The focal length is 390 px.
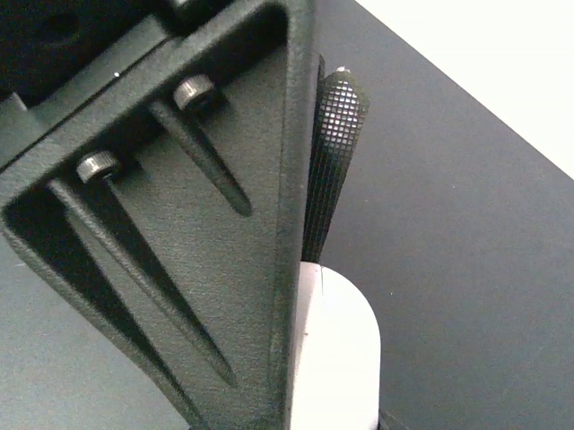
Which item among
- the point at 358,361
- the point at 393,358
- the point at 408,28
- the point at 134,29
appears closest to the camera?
the point at 134,29

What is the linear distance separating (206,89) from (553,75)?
24.50 inches

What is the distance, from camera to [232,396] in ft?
0.269

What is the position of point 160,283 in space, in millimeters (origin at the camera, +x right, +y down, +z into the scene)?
(-25, 14, 78)

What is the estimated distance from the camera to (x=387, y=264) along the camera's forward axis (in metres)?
0.385

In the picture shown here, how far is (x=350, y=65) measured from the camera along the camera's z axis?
0.581 meters

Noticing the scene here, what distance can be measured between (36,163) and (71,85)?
1.5cm

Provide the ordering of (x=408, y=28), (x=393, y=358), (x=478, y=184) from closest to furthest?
(x=393, y=358) → (x=478, y=184) → (x=408, y=28)

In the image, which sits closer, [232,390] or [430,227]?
[232,390]

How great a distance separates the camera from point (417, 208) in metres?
0.438

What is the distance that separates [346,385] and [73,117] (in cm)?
7.8

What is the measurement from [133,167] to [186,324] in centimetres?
3.3

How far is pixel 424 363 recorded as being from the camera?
0.333 metres

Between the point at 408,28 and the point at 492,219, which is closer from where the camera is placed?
the point at 492,219

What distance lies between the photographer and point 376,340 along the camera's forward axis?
0.092m

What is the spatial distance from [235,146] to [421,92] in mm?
573

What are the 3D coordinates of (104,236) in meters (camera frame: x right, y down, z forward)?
(-0.034, 0.004, 0.073)

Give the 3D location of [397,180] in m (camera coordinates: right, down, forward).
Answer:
(0.131, -0.041, 0.457)

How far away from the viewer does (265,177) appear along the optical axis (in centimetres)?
7.3

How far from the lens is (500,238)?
17.18 inches

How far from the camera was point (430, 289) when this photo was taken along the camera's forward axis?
37.7 centimetres

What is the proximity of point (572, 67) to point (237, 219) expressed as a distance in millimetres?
612

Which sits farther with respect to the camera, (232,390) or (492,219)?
(492,219)
